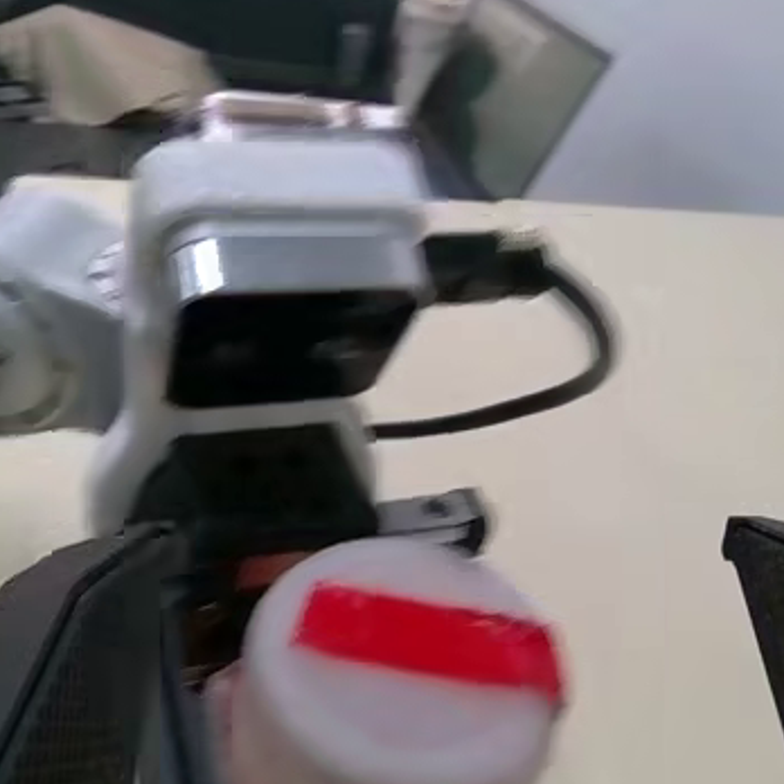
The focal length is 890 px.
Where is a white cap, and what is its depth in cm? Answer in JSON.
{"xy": [399, 690], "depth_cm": 10.5}
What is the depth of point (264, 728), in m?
0.106
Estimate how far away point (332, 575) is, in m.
0.116
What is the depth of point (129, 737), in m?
0.082
